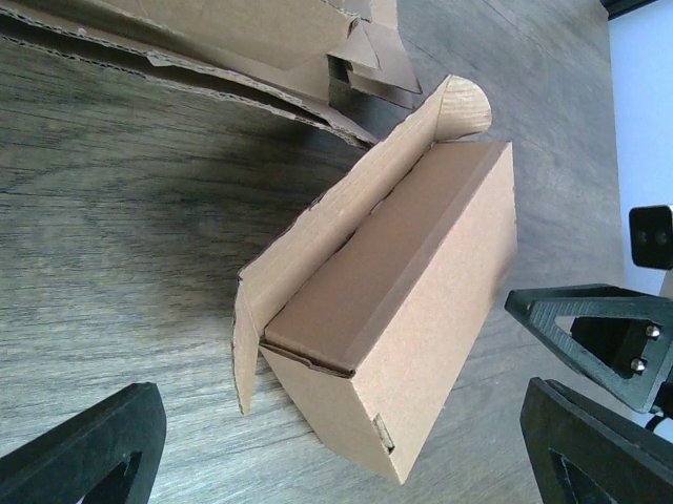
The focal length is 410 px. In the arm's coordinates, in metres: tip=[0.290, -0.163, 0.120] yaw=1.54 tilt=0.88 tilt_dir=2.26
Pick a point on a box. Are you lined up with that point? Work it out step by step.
Box: pixel (363, 307)
Spot straight below the gripper: (168, 357)
Gap right in the image ≈ 0.059 m
Gap up in the image ≈ 0.021 m
Image right, in the arm's axes = (cos(yaw), sin(yaw)) = (cos(1.54), sin(1.54)) = (0.031, 1.000)
Image up, in the arm's axes = (-sin(yaw), cos(yaw)) = (-1.000, 0.031)
Move = gap right × image right + gap up × image up = 0.059 × (0.031, 1.000) + 0.021 × (-1.000, 0.031) = (-0.019, 0.060) m
New position = tip + move = (0.290, -0.163) + (-0.019, 0.060) = (0.271, -0.103) m
Distance to move = √((-0.019)² + 0.060²) = 0.063 m
Lined up (within 0.02 m)? 0.063 ≥ 0.02, so no
